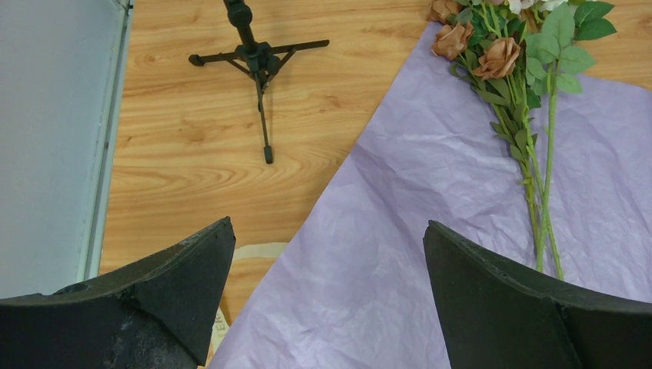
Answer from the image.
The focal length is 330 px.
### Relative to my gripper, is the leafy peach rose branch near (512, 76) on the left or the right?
right

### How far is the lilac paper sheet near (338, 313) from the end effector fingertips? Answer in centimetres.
18.6 cm

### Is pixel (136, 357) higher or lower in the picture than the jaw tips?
lower

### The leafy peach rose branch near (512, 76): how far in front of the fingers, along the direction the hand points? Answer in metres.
0.265 m

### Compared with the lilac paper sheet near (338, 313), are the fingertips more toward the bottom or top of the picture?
top

